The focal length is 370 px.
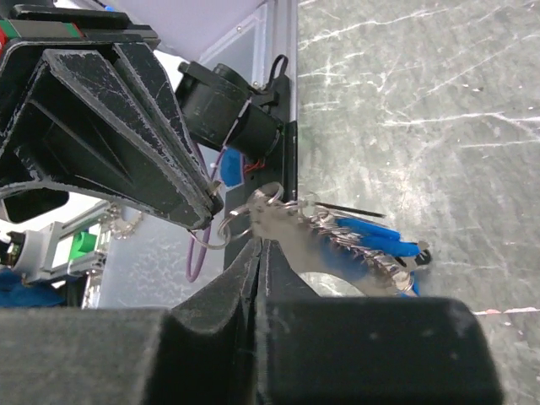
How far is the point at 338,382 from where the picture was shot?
29 millimetres

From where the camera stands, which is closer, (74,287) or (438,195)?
(438,195)

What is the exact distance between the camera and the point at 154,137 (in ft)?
0.462

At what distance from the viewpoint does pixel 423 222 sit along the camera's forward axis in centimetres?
32.2

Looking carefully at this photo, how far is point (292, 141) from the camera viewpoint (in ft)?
1.556

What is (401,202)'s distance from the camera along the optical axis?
0.343 m

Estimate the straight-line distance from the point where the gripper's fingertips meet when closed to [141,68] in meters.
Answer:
0.090

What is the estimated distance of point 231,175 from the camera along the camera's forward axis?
53.7 cm

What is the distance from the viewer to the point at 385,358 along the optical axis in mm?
30

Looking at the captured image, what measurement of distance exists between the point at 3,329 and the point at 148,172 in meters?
0.118

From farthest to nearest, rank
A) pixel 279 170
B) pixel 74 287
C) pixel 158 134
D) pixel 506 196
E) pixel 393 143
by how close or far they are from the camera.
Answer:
pixel 74 287 > pixel 279 170 > pixel 393 143 > pixel 506 196 > pixel 158 134

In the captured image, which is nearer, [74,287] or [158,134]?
[158,134]

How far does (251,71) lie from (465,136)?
382 mm

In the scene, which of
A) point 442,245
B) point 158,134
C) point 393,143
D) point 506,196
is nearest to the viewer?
point 158,134

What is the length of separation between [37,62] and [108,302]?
2.143 ft

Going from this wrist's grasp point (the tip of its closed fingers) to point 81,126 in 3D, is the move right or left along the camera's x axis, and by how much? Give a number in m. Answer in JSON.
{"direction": "left", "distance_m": 0.073}

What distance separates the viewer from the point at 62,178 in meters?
0.167

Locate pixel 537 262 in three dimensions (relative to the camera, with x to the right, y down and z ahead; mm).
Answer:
(191, 43, 254)

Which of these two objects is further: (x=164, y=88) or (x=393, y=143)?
(x=393, y=143)

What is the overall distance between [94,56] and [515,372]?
0.309 meters

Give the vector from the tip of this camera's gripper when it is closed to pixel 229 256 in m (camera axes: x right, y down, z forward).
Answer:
(-0.052, 0.054, 0.337)

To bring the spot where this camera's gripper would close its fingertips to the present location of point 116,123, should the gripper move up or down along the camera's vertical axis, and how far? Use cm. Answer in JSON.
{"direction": "up", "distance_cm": 4.6}

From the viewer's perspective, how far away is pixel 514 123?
29.4 cm

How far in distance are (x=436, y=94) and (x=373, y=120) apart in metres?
0.069

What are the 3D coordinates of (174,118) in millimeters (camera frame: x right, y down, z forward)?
(-39, -35, 152)

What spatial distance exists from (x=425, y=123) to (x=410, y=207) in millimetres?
86

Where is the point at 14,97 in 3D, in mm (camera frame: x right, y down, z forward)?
(-96, -40, 139)
